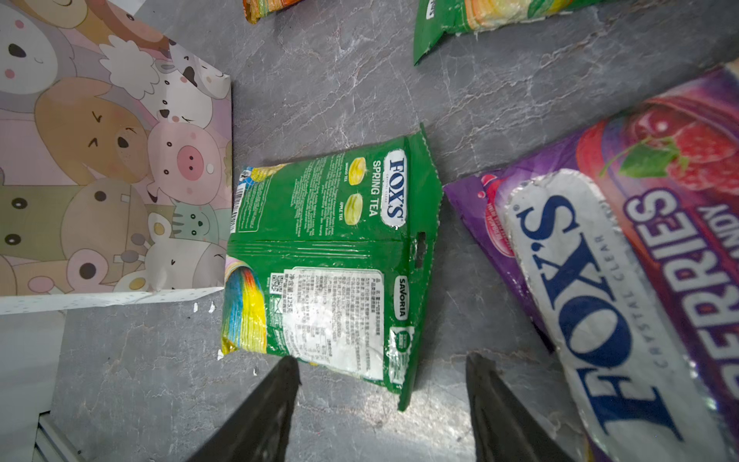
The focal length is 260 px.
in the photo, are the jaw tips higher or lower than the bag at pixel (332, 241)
The jaw tips are lower in the photo.

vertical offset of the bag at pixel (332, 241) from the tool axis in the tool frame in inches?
A correction of 0.3 inches up.

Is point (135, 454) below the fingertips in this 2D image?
Yes.

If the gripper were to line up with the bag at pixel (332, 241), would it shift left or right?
Pretty sure it's left.

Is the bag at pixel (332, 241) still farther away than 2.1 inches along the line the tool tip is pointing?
yes

